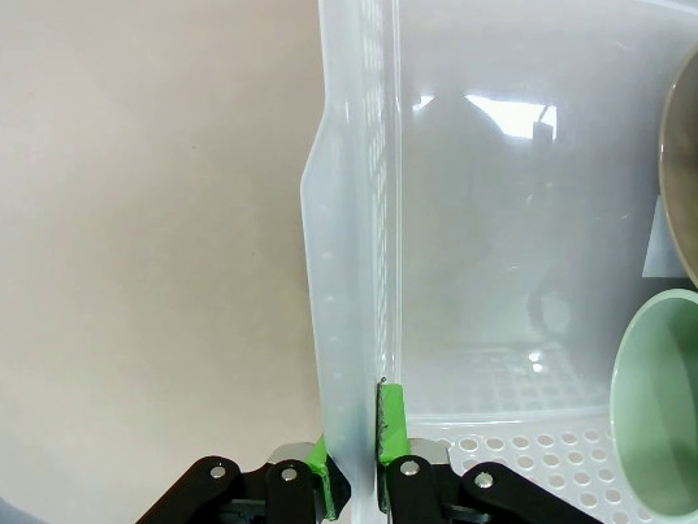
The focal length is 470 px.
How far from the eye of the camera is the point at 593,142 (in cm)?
16.9

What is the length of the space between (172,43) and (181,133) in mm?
40

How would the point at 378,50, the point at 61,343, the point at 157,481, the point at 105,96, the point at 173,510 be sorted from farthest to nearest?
the point at 157,481, the point at 61,343, the point at 105,96, the point at 378,50, the point at 173,510

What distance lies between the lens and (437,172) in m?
0.18

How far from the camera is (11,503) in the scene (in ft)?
1.25

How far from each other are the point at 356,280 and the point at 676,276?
0.596ft

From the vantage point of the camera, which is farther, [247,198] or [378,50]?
[247,198]

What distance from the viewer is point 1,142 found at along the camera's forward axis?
8.09 inches

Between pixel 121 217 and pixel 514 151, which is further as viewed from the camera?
pixel 121 217

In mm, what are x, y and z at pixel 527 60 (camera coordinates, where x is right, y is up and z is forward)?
(67, 76, 158)

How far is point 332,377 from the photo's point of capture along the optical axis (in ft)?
0.35

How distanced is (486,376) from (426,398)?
31mm

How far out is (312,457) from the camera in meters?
0.11

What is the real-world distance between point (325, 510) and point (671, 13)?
0.22 metres

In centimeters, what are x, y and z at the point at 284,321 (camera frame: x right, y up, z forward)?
(-3.1, -2.8, 21.9)

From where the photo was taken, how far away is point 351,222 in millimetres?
96

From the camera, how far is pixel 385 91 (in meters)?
0.17

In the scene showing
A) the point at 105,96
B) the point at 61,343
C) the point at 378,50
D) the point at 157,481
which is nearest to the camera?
the point at 378,50

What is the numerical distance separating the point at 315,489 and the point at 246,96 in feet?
0.48

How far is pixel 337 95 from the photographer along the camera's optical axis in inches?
3.54

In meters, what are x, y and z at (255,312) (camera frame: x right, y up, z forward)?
(-0.044, -0.024, 0.219)

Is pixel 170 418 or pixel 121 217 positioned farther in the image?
pixel 170 418

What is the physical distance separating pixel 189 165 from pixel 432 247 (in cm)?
11.1
